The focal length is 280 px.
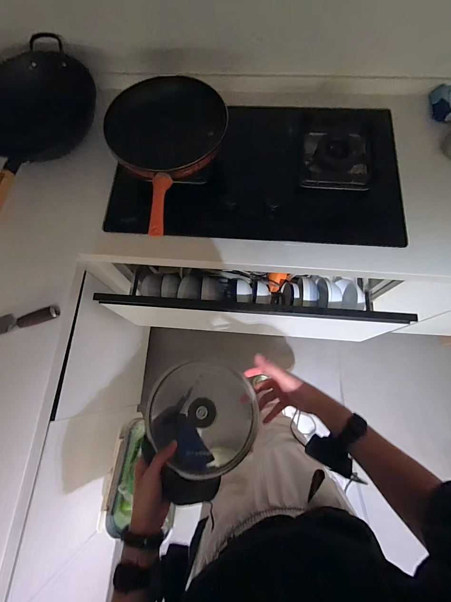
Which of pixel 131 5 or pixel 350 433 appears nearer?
pixel 350 433

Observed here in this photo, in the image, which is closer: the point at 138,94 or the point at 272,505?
the point at 272,505

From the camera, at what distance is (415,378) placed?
5.905 ft

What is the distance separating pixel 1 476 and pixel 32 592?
1.240 feet

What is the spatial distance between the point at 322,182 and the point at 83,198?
0.634m

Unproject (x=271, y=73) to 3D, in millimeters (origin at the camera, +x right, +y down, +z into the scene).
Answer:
(153, -758, 920)

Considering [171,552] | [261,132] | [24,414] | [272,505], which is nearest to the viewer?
[171,552]

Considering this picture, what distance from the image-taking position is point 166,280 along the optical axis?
90.1cm

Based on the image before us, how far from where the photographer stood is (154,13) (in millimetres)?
776

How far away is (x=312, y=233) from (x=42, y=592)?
1.190 meters

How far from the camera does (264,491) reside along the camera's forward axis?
515 mm

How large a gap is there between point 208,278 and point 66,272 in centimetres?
39.9

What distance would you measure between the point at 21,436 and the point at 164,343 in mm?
814

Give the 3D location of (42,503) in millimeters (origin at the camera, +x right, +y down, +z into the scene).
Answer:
(-488, 537, 735)

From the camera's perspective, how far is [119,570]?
0.368 m

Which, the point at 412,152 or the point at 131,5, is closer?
the point at 131,5

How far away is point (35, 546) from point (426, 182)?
4.964 ft

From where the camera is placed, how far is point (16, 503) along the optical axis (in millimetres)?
568

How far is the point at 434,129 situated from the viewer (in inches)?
32.84

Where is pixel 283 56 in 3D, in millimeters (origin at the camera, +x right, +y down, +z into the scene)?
(191, -804, 911)

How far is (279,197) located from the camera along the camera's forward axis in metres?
0.730

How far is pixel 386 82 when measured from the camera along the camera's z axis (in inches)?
34.39

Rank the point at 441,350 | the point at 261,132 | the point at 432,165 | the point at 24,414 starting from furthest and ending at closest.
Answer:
the point at 441,350 → the point at 432,165 → the point at 261,132 → the point at 24,414
